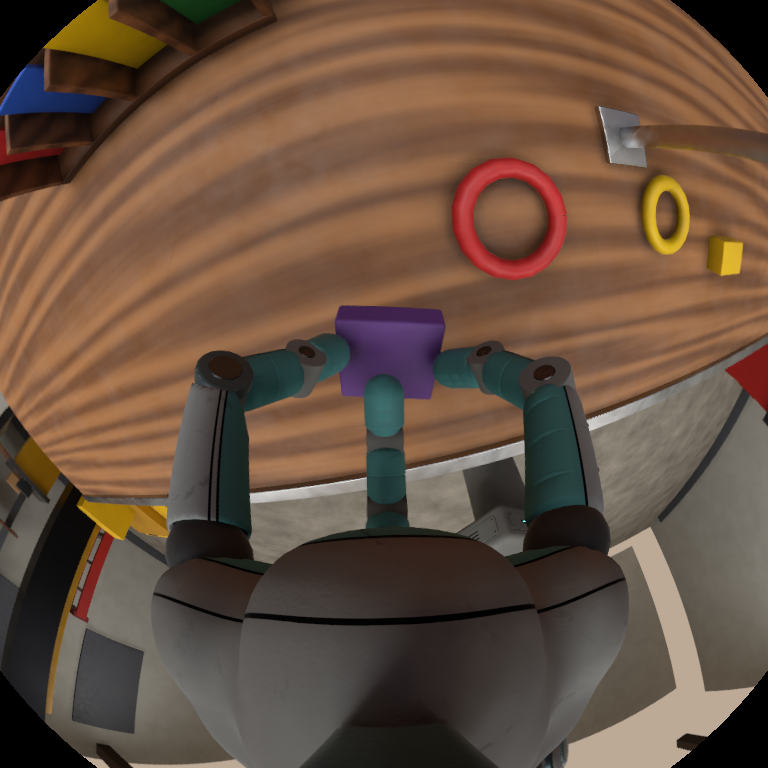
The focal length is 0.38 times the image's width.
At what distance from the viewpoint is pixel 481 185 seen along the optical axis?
172 millimetres

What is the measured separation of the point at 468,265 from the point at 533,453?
0.648 feet

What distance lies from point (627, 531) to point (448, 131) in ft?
20.469

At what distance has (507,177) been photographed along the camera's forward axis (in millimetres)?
171

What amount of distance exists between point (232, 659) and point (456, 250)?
26.2 centimetres

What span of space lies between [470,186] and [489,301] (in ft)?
0.351

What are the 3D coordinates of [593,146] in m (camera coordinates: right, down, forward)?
(0.191, -0.216, 0.148)

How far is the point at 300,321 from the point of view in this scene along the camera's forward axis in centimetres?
25.4

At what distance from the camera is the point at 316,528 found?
2.225 m

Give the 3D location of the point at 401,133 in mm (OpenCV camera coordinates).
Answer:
(13, -190, 161)

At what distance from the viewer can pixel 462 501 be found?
2012 millimetres

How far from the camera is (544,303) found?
246 mm

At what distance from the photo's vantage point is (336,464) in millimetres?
374

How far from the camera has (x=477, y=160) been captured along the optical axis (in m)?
0.172

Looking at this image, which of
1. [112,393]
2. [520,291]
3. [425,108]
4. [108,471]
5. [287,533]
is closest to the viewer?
[425,108]

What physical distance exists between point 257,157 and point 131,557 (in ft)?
18.165

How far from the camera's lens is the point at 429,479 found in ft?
5.942

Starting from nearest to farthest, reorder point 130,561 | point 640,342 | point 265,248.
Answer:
point 265,248 → point 640,342 → point 130,561

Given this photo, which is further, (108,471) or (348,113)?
(108,471)

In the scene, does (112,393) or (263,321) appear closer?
(263,321)

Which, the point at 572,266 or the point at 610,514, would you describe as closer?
the point at 572,266

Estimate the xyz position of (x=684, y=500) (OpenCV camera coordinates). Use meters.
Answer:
(5.276, 2.045, 2.767)
